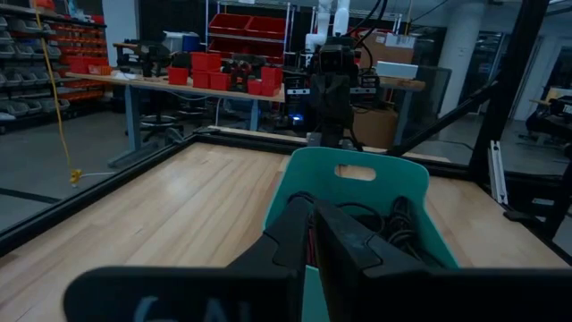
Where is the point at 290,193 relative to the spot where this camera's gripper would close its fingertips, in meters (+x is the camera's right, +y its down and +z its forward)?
(-0.006, 0.021, 0.276)

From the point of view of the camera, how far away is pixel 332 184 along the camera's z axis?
450 mm

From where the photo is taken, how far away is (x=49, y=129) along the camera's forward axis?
3.230m

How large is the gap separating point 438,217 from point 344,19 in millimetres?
1833

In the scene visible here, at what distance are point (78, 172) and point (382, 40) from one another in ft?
9.333

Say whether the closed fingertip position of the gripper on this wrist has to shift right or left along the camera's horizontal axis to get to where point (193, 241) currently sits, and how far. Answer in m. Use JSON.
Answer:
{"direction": "left", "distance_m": 0.134}

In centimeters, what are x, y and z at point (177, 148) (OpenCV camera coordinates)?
(-27.1, -3.6, 70.7)

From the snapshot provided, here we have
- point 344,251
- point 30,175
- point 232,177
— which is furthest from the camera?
point 30,175

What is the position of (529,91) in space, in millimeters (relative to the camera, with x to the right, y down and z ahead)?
(3750, -1115, 4441)

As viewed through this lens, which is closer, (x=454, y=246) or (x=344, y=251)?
(x=344, y=251)

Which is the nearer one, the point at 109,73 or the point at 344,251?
the point at 344,251

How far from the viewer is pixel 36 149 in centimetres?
264.5

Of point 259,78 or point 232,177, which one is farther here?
point 259,78

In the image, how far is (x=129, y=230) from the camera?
15.15 inches

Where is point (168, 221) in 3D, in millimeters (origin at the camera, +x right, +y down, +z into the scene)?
(-172, 83, 414)

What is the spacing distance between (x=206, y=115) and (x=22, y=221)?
352.4cm

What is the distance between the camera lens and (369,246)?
0.069 m

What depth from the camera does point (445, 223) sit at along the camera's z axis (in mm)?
507

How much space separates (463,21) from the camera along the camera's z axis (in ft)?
13.460

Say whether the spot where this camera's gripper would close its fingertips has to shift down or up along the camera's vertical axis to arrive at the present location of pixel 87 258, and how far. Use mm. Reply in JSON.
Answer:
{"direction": "down", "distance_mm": 90}

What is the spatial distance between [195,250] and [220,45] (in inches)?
141.89

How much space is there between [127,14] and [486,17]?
206.68 inches

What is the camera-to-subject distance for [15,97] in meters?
3.209

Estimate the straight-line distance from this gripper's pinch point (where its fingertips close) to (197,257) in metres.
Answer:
0.285

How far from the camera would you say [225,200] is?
487 mm

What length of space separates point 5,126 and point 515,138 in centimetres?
663.5

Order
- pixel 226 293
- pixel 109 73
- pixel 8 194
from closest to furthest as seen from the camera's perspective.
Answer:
1. pixel 226 293
2. pixel 8 194
3. pixel 109 73
